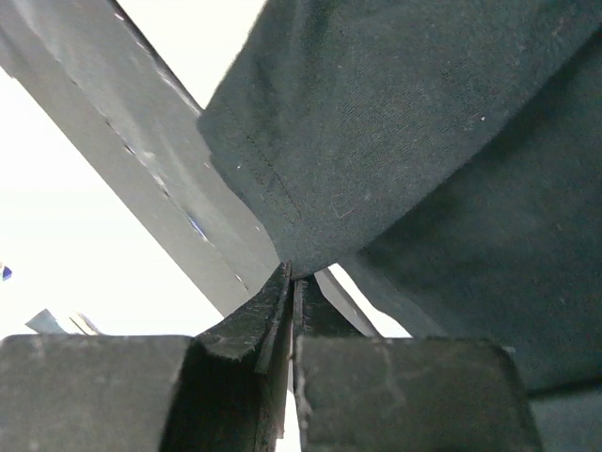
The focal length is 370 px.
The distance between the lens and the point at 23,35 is 22.7 cm.
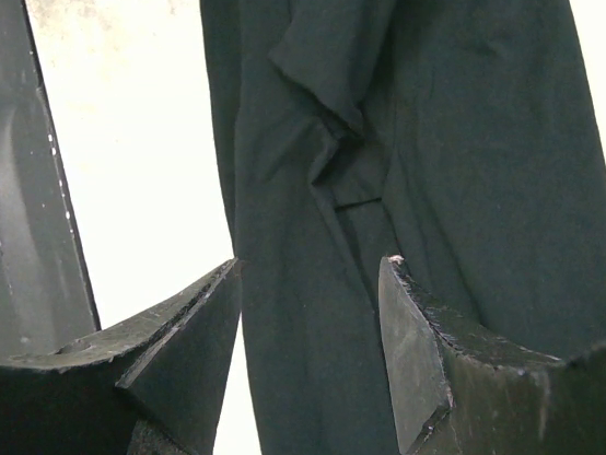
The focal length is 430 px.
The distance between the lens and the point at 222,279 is 12.6 cm.
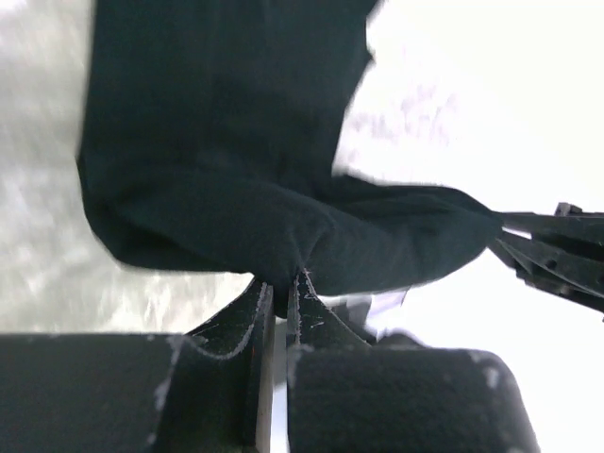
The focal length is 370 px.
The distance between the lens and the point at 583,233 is 25.7 cm.
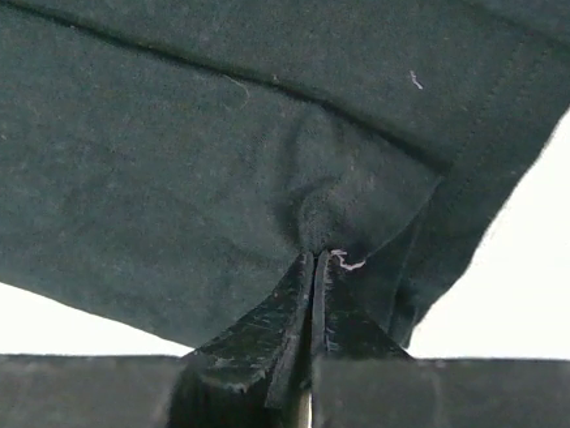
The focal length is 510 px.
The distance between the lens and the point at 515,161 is 13.6 cm.
